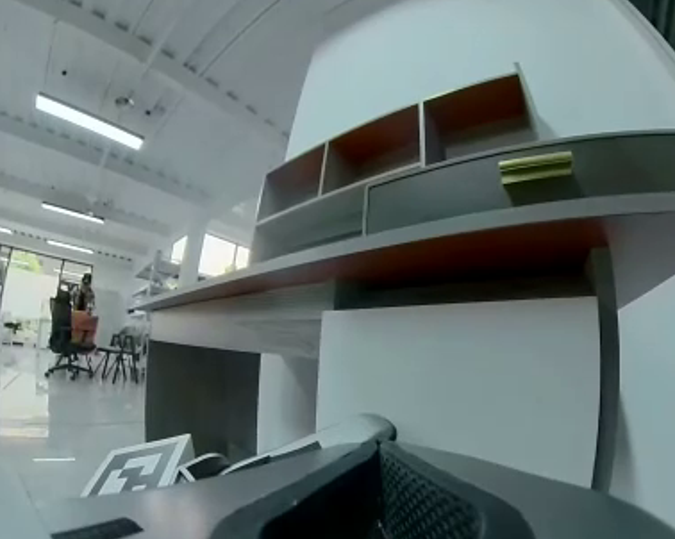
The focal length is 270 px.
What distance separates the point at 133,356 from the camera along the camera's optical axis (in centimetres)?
326.1

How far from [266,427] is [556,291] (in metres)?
0.933

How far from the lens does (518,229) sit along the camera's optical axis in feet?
0.409

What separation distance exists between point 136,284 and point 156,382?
4371mm

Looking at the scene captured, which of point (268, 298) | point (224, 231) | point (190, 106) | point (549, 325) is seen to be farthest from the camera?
point (224, 231)

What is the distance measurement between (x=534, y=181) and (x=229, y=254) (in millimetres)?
4127

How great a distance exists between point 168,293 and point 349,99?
987 mm

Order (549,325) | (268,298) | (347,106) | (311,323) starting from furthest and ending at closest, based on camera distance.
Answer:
(347,106) > (268,298) > (311,323) > (549,325)

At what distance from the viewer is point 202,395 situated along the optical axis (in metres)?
0.658

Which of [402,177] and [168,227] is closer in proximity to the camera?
[402,177]

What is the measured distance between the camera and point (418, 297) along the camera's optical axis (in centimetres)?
21.4

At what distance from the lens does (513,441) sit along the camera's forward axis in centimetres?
10.8

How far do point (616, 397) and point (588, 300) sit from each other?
0.192 feet

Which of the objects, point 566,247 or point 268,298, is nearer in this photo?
point 566,247

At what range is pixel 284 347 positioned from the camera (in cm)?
26.8

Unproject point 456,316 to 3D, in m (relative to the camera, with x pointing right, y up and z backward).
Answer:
(0.073, -0.028, -0.153)

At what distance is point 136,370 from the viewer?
3.228m

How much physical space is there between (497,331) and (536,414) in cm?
5.3

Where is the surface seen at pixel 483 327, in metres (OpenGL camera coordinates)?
(0.085, -0.033, -0.140)

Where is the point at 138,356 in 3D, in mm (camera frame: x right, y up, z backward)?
(-2846, -1105, -3320)

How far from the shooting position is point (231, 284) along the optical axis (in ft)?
1.004

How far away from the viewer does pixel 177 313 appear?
486mm
